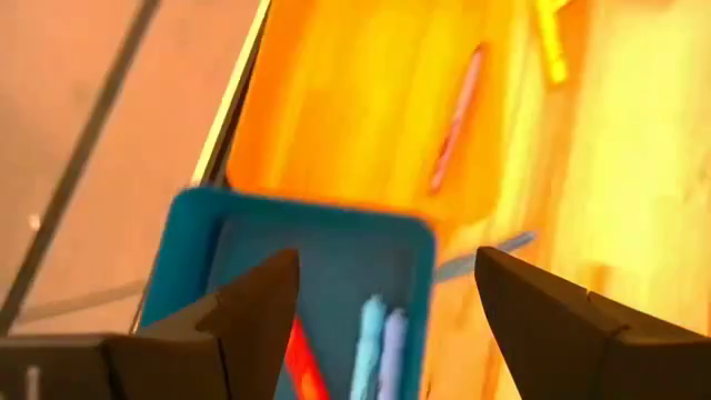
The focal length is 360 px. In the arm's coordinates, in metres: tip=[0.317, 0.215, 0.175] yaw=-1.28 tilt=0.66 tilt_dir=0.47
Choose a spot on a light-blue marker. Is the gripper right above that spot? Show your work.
Light-blue marker: at (373, 307)
Going straight down, the gripper lands at: (404, 294)
Error right in the picture ≈ -0.024 m
Error up in the picture ≈ -0.010 m
Picture right, in the arm's axes = (cos(yaw), sin(yaw)) = (cos(-1.28), sin(-1.28)) = (0.287, -0.958)
Picture up, in the arm's axes = (-sin(yaw), cos(yaw)) = (0.958, 0.287)
Move = error right × picture right + error up × picture up = -0.024 × (0.287, -0.958) + (-0.010) × (0.958, 0.287) = (-0.016, 0.020) m
Goal = tip + move = (0.317, 0.215) + (-0.016, 0.020) = (0.301, 0.235) m
Distance to move = √((-0.016)² + 0.020²) = 0.026 m
Lined up (within 0.02 m)? 0.026 ≥ 0.02, so no
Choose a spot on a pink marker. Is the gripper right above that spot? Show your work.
Pink marker: at (478, 57)
Going straight down, the gripper lands at: (404, 294)
Error right in the picture ≈ 0.074 m
Error up in the picture ≈ 0.206 m
Picture right, in the arm's axes = (cos(yaw), sin(yaw)) = (cos(-1.28), sin(-1.28)) = (0.287, -0.958)
Picture up, in the arm's axes = (-sin(yaw), cos(yaw)) = (0.958, 0.287)
Move = error right × picture right + error up × picture up = 0.074 × (0.287, -0.958) + 0.206 × (0.958, 0.287) = (0.219, -0.012) m
Goal = tip + move = (0.317, 0.215) + (0.219, -0.012) = (0.536, 0.203) m
Distance to move = √(0.219² + (-0.012)²) = 0.219 m
Lined up (within 0.02 m)? 0.219 ≥ 0.02, so no
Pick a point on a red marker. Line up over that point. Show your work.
Red marker: at (304, 372)
Going straight down, the gripper lands at: (404, 294)
Error right in the picture ≈ -0.073 m
Error up in the picture ≈ -0.055 m
Picture right, in the arm's axes = (cos(yaw), sin(yaw)) = (cos(-1.28), sin(-1.28)) = (0.287, -0.958)
Picture up, in the arm's axes = (-sin(yaw), cos(yaw)) = (0.958, 0.287)
Move = error right × picture right + error up × picture up = -0.073 × (0.287, -0.958) + (-0.055) × (0.958, 0.287) = (-0.074, 0.054) m
Goal = tip + move = (0.317, 0.215) + (-0.074, 0.054) = (0.243, 0.269) m
Distance to move = √((-0.074)² + 0.054²) = 0.092 m
Lined up already (within 0.02 m)? 0.092 ≥ 0.02, so no
